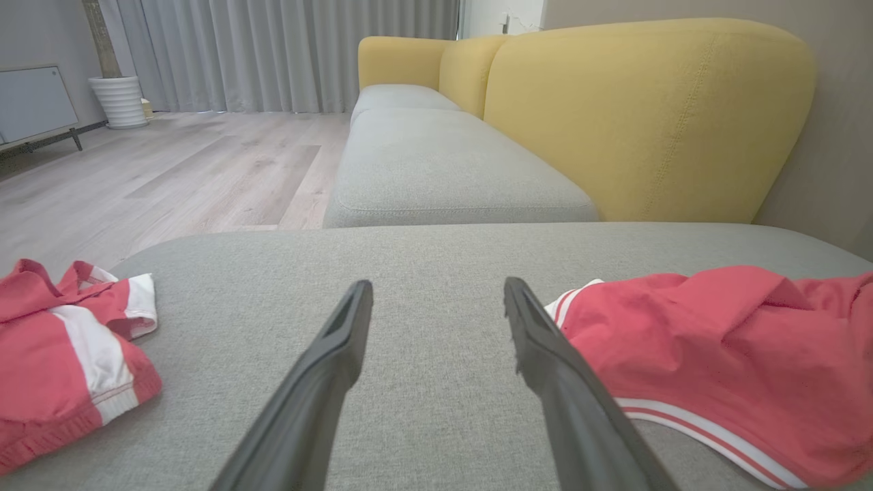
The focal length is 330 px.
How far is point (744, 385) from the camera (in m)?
0.198
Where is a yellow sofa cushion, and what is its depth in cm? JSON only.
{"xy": [398, 60], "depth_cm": 254.9}
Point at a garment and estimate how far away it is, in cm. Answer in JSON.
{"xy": [77, 376], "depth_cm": 18.9}
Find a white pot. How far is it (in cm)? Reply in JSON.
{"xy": [116, 91], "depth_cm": 243.3}
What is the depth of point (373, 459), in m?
0.193
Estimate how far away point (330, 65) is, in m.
3.282
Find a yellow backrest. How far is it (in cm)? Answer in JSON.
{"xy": [659, 106], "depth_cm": 59.1}
